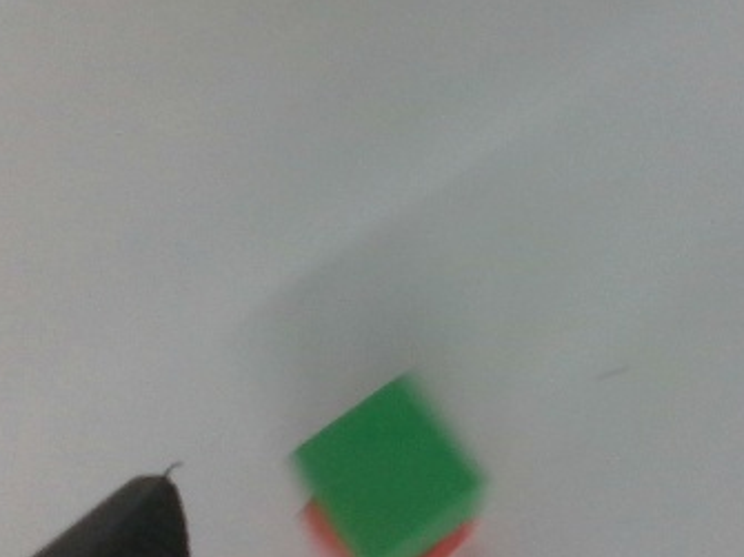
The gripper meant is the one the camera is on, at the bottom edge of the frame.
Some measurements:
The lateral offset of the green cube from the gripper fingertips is 1.2in to the left.
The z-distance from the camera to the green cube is 14.2in.
